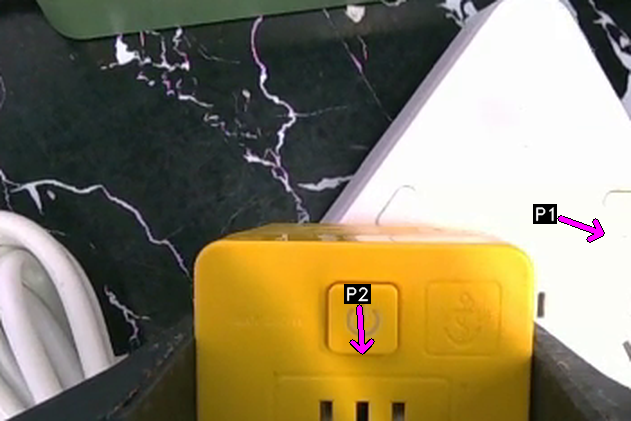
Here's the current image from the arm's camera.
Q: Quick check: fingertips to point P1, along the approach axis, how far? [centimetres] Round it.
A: 5 cm.
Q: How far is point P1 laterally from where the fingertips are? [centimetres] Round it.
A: 6 cm right.
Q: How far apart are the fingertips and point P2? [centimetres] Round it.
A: 3 cm.
